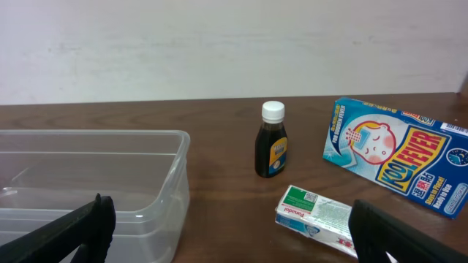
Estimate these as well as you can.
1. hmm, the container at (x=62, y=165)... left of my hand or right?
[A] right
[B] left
[B]
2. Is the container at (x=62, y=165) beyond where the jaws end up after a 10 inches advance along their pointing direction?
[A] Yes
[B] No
[B]
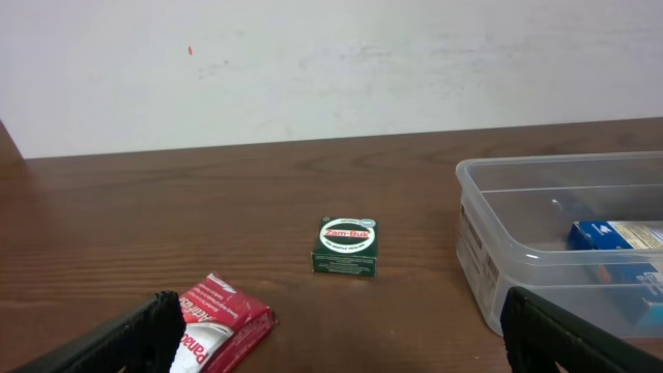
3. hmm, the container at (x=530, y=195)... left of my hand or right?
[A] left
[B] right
[B]
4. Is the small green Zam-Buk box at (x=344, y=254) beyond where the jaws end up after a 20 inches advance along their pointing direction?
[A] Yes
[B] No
[B]
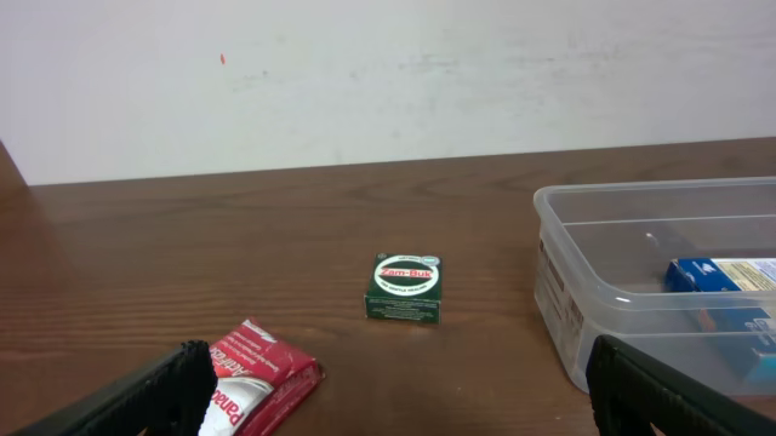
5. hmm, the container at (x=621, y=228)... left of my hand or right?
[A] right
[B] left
[A]
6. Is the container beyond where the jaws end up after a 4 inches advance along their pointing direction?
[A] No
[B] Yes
[B]
